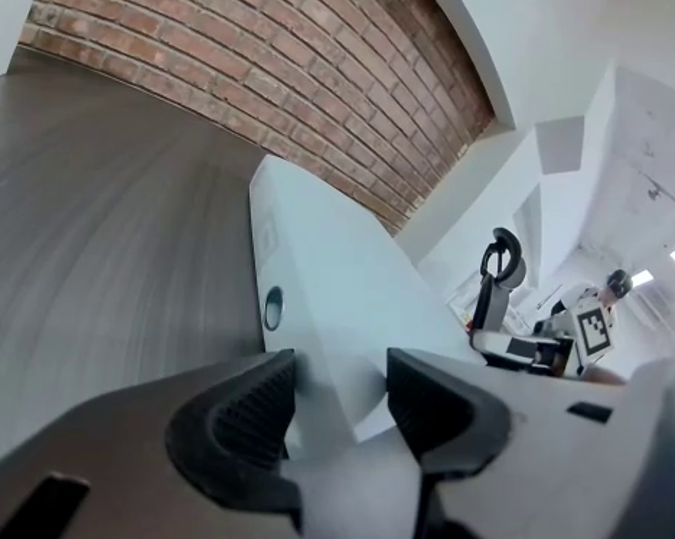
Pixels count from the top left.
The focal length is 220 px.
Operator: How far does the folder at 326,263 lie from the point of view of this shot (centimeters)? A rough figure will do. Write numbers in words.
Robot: seventeen centimetres
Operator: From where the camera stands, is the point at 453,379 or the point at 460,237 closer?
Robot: the point at 453,379
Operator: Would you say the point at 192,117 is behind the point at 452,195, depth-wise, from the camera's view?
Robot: nope
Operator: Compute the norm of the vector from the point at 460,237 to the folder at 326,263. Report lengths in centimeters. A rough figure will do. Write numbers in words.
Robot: ninety-four centimetres
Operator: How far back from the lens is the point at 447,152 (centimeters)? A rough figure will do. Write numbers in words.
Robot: seventy-nine centimetres
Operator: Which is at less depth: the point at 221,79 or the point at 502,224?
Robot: the point at 221,79
